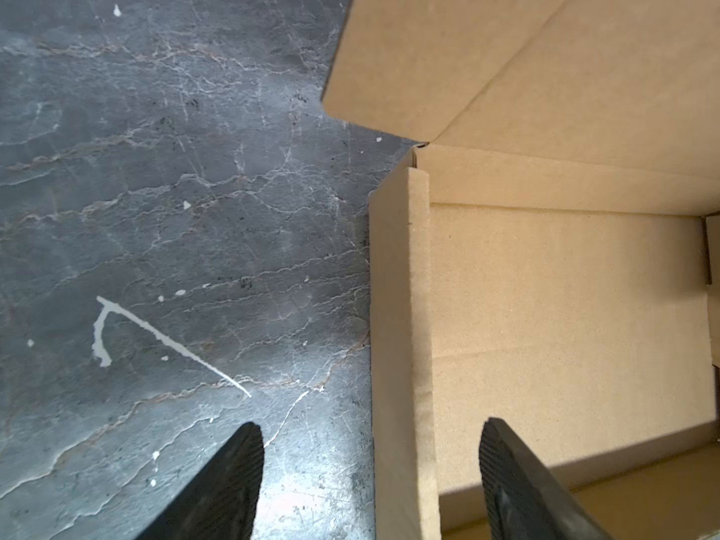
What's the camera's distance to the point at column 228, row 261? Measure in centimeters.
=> 15.1 cm.
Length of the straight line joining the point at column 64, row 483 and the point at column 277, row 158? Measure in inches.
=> 5.7 in.
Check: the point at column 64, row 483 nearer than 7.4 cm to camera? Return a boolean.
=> False
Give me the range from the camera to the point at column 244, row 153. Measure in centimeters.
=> 15.4 cm.
